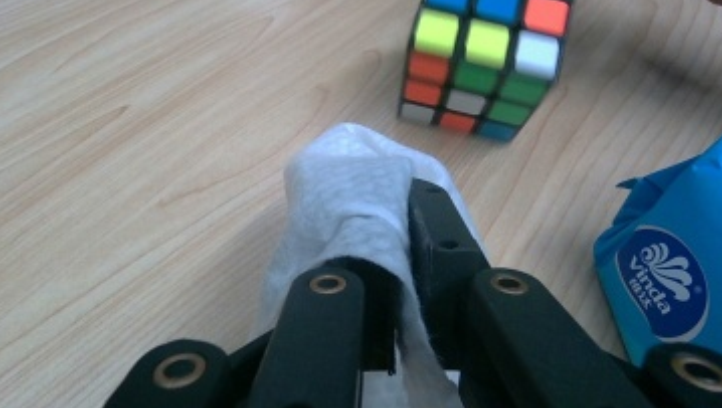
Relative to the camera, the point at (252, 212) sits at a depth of 17.6 centimetres.
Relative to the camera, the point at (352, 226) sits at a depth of 9.0 centimetres.
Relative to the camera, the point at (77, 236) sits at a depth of 16.3 centimetres.
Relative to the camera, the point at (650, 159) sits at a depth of 21.0 centimetres.
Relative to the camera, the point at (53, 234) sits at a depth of 16.3 centimetres.
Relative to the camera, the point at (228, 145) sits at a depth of 19.4 centimetres.
